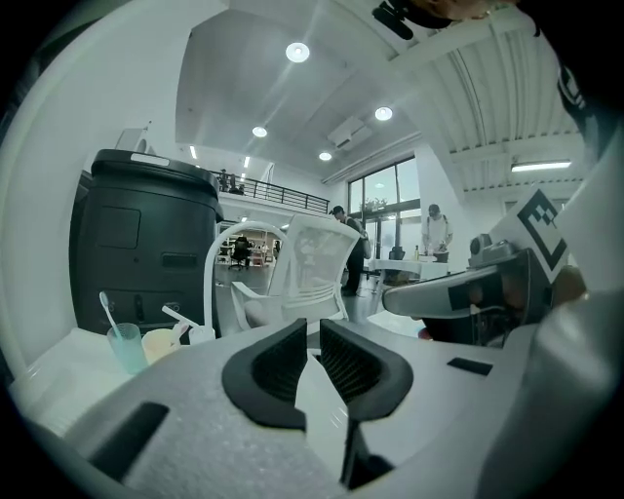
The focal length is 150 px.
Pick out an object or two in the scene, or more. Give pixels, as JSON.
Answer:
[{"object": "teal cup", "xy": [125, 346]}]

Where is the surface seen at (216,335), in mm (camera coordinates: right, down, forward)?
(-400, 375, 498)

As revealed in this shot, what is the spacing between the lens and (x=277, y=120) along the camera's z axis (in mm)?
3754

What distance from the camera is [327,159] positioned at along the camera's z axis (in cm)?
553.1

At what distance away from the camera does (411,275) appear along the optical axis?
1390 millimetres

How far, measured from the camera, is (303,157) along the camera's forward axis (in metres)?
5.603

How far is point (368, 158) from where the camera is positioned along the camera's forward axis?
488.5cm

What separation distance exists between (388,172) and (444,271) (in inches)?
193.49

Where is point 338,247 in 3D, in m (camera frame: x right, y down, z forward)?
(0.127, 0.001, 0.690)

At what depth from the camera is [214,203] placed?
0.518 metres

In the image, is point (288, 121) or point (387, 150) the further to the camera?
point (387, 150)

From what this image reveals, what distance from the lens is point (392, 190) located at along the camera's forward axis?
15.762 feet

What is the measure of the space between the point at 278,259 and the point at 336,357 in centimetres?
45.2

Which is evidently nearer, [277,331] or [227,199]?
[277,331]

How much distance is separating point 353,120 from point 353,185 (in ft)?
9.703

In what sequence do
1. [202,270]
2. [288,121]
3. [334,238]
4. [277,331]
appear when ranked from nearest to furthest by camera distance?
[277,331] → [202,270] → [334,238] → [288,121]

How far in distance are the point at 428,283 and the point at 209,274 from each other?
0.325 m

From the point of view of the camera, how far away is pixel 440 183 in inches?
126.07
